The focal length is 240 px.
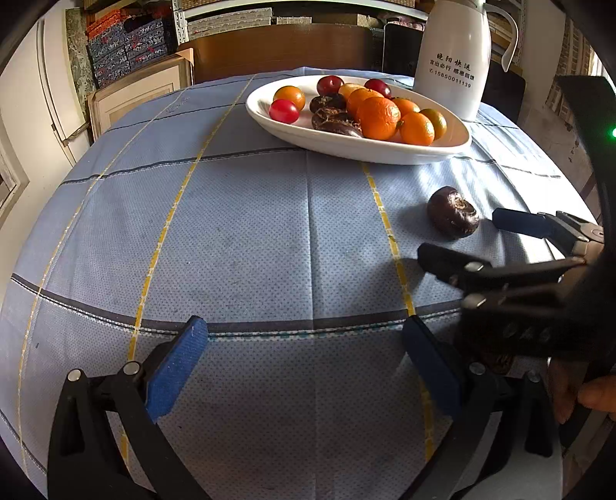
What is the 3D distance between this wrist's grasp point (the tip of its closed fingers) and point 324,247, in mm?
41

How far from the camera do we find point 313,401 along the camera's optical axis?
3.60 inches

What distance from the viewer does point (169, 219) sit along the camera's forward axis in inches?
6.20

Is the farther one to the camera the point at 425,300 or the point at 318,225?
the point at 318,225

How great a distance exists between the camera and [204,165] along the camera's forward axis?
0.197 metres

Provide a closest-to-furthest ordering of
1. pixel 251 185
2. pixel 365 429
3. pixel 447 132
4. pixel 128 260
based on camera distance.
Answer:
pixel 365 429 < pixel 128 260 < pixel 251 185 < pixel 447 132

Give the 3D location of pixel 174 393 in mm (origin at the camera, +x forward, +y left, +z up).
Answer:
(69, 50, -54)

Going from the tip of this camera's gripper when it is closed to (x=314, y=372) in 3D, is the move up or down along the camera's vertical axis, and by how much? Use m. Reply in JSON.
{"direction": "down", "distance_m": 0.021}

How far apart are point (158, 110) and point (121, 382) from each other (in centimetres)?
47.7

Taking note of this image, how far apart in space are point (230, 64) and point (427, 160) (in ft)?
3.499

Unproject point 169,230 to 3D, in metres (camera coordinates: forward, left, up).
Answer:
(0.151, 0.098, 0.017)

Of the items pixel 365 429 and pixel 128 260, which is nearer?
pixel 365 429

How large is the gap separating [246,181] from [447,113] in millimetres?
269

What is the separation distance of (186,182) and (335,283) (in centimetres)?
15.4

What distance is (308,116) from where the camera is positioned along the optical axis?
24.0 centimetres

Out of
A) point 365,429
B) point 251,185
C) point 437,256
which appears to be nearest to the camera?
point 365,429

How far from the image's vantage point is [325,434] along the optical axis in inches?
3.22

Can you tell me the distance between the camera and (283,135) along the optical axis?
0.175 meters

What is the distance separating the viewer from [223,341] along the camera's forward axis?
108mm

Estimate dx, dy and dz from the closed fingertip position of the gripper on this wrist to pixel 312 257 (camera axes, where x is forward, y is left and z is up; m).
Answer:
(0.006, -0.005, 0.032)

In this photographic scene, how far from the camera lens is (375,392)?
3.64 inches

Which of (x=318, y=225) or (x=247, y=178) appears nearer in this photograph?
(x=318, y=225)

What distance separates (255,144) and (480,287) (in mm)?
221

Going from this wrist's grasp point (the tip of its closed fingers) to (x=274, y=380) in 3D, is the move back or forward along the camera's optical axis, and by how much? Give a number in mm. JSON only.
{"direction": "back", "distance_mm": 33}

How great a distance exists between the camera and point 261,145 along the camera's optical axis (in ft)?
0.699

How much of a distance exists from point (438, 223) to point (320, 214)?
0.268ft

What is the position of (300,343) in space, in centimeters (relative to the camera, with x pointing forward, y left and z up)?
(10.8, 0.2, -4.4)
